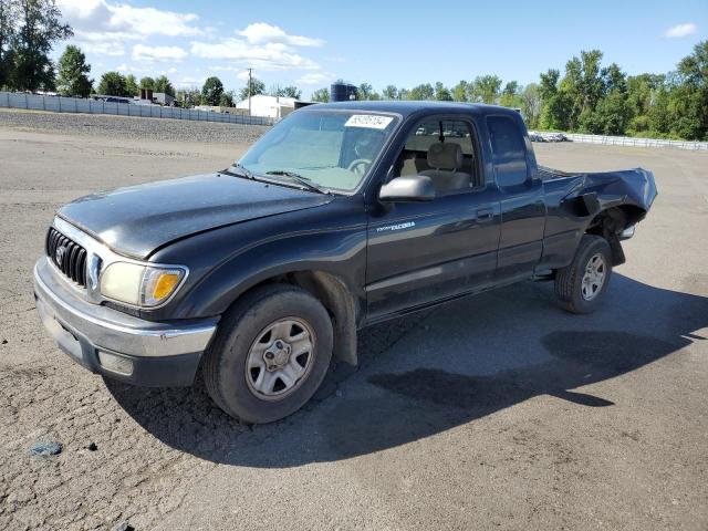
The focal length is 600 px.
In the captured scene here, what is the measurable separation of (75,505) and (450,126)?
3.58m

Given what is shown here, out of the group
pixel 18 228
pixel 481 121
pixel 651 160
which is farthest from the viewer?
pixel 651 160

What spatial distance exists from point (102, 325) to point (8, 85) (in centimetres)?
8864

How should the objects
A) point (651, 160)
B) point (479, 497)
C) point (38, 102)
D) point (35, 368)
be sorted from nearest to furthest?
point (479, 497), point (35, 368), point (651, 160), point (38, 102)

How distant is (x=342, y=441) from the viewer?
3436 millimetres

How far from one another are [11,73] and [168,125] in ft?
161

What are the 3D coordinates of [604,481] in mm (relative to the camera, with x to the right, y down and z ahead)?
(1335, 1153, 3197)

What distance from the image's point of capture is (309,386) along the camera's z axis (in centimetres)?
370

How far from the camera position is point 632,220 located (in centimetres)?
638

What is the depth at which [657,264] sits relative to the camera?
8469 millimetres

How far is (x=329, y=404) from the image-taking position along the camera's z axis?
12.7 feet

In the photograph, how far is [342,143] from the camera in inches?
169

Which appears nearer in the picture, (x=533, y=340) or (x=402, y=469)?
(x=402, y=469)

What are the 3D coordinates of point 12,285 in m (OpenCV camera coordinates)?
(-3.20, 0.19, 5.62)

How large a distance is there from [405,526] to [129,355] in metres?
1.57

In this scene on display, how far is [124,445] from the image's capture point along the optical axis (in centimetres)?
325

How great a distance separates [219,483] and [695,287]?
6.58 meters

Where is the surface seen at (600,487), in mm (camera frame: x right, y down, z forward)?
(1290, 1163, 3145)

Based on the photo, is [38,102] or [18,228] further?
[38,102]

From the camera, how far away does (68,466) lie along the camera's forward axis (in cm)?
302

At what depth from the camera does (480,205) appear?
180 inches

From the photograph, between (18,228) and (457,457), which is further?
(18,228)

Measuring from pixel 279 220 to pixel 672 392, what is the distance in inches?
122
